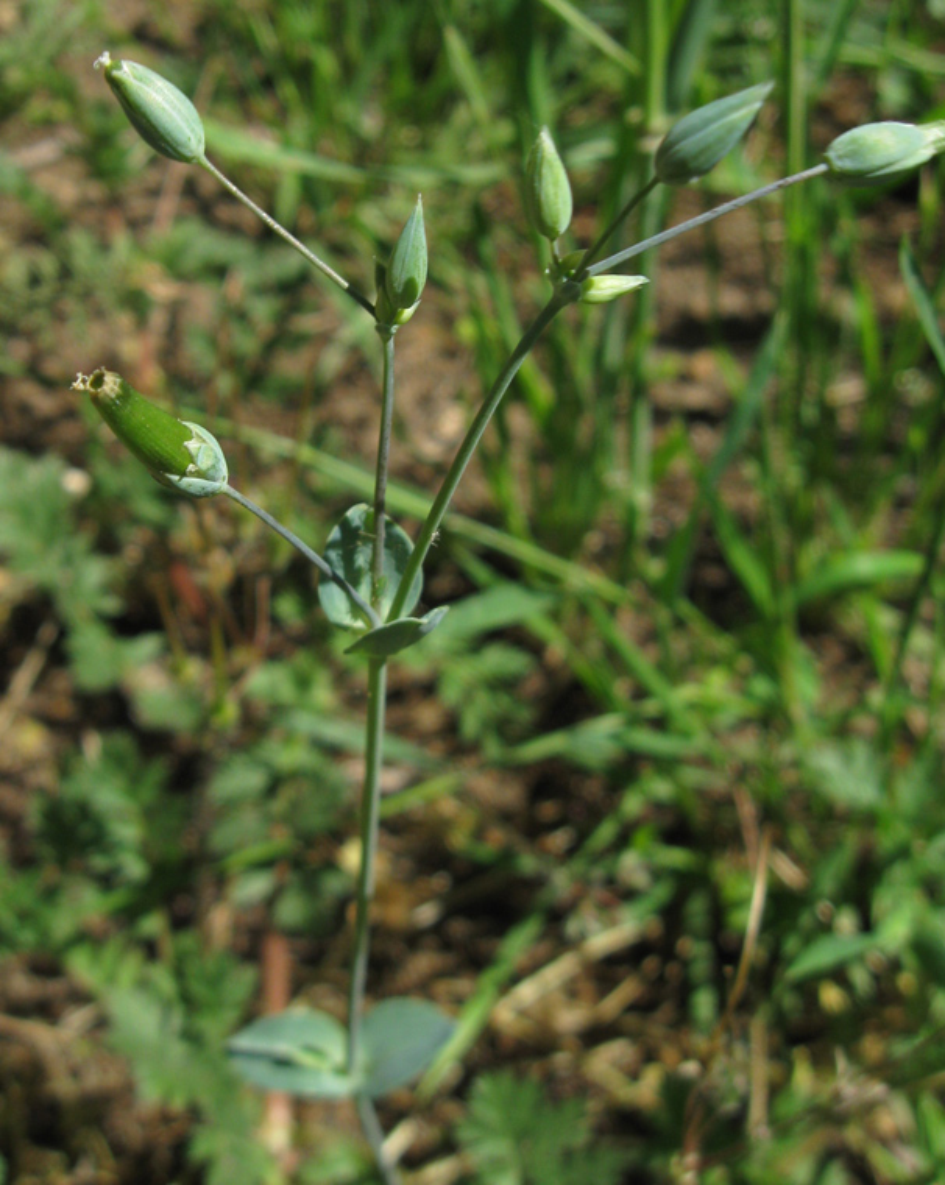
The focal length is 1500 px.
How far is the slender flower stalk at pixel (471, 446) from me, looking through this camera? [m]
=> Around 0.13 m.
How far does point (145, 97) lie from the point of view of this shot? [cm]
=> 13 cm from the camera.
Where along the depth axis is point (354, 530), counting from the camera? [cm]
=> Somewhere near 15 cm.
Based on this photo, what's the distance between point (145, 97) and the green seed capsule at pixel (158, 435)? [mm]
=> The distance is about 31 mm.
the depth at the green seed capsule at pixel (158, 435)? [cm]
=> About 13 cm.
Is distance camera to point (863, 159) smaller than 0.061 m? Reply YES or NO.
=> NO
